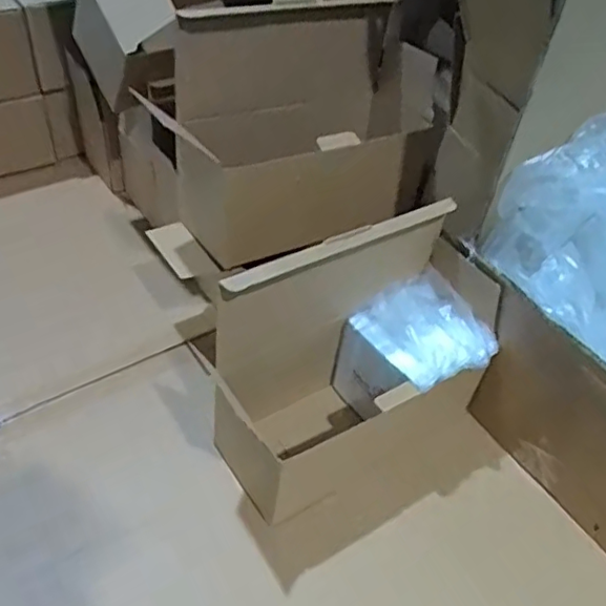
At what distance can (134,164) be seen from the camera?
717 mm

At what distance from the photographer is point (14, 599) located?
0.422 m

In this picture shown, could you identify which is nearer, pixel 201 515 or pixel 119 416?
pixel 201 515

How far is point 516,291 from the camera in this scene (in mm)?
475

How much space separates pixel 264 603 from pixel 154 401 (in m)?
0.198

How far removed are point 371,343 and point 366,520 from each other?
145 millimetres

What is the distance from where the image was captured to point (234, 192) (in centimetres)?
50.7

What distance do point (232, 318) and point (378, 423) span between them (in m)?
0.184

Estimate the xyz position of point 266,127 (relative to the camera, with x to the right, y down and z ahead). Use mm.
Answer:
(-35, -169, 595)

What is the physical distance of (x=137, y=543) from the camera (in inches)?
18.34

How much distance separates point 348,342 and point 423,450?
116 millimetres

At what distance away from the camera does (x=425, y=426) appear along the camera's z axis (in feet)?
1.798

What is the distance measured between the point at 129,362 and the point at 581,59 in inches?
17.31

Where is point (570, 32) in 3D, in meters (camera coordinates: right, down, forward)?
(0.164, -0.166, 0.381)

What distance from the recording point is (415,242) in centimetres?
51.1

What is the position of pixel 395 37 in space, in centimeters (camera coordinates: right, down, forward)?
(8.9, -25.7, 59.9)

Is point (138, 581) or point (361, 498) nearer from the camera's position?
point (138, 581)

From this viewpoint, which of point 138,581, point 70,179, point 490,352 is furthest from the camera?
point 70,179

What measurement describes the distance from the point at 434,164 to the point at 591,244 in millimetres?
174

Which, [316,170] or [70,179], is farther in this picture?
[70,179]

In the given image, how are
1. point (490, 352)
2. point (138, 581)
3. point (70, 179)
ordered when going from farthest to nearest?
point (70, 179) > point (490, 352) > point (138, 581)

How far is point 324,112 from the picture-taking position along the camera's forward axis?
621 millimetres

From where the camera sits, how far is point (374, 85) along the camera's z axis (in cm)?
62.7
